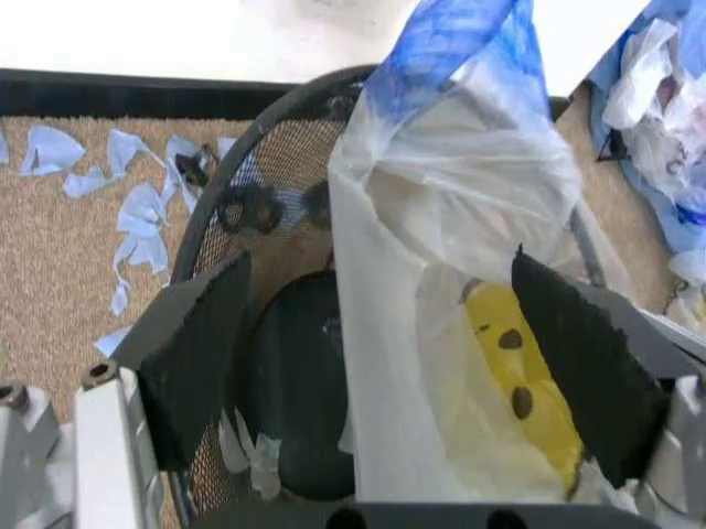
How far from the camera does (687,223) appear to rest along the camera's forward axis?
70.8cm

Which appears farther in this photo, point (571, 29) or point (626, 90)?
point (626, 90)

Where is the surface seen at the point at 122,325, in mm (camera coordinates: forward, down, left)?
(389, 51, 248)

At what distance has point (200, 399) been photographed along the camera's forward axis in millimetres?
97

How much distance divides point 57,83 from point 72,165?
69 millimetres

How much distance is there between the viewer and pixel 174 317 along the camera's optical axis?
91 mm

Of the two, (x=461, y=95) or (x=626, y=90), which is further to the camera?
(x=626, y=90)

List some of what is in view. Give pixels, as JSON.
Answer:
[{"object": "black mesh trash bin", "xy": [276, 209]}]

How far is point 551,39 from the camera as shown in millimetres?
599

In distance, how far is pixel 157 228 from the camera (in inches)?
17.02

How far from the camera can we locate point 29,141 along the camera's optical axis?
0.412m

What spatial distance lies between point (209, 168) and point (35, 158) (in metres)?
0.187

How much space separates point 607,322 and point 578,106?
3.032ft

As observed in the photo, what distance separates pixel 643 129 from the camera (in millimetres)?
743

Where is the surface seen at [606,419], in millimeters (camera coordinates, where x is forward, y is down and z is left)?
(88, 29, -64)

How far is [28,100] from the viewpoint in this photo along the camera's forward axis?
1.343 ft

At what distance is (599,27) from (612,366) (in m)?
0.718

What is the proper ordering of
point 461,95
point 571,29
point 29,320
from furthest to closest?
1. point 571,29
2. point 29,320
3. point 461,95
